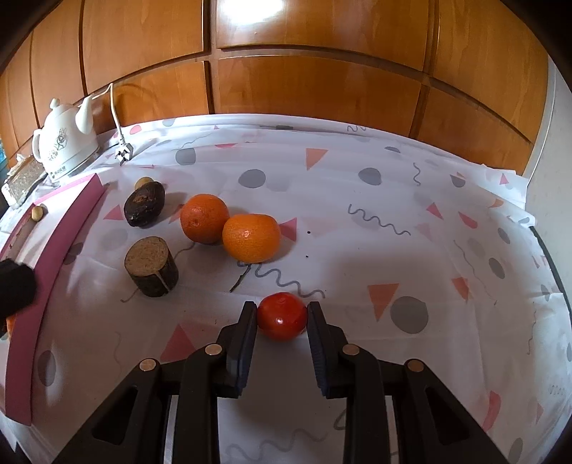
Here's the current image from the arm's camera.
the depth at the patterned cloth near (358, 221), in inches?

As far as I can tell, the patterned cloth near (358, 221) is 7.8 inches from the camera.

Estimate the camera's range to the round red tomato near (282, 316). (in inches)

In this image, the depth of the round red tomato near (282, 316) is roughly 4.3 inches.

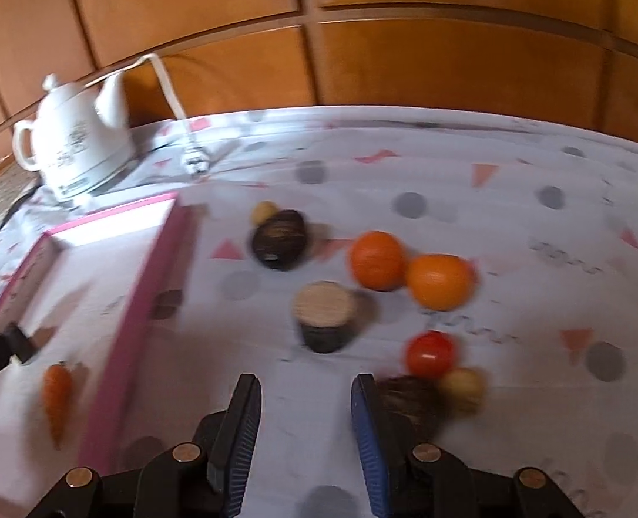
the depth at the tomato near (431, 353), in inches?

As far as I can tell, the tomato near (431, 353) is 6.9 inches from the camera.

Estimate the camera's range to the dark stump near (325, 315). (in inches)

In this image, the depth of the dark stump near (325, 315) is roughly 7.9 inches.

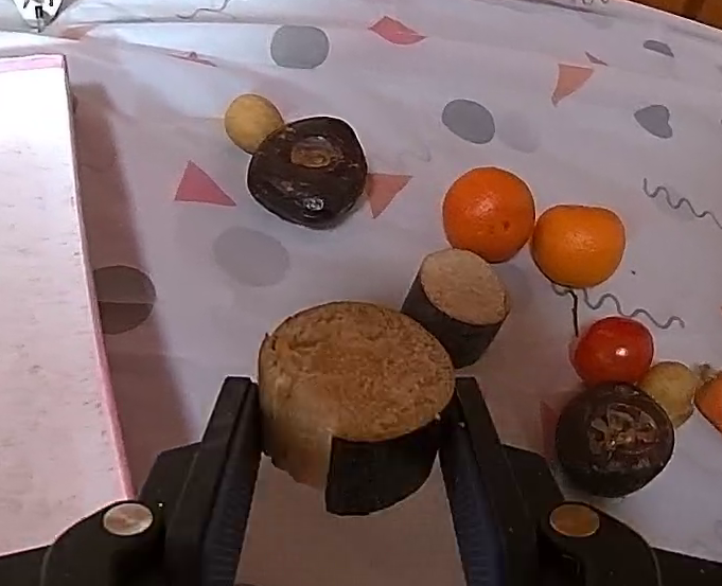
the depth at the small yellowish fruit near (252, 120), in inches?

As far as I can tell, the small yellowish fruit near (252, 120) is 10.7 inches from the camera.

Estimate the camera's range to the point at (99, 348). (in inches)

In this image, the depth of the point at (99, 348) is roughly 6.6 inches.

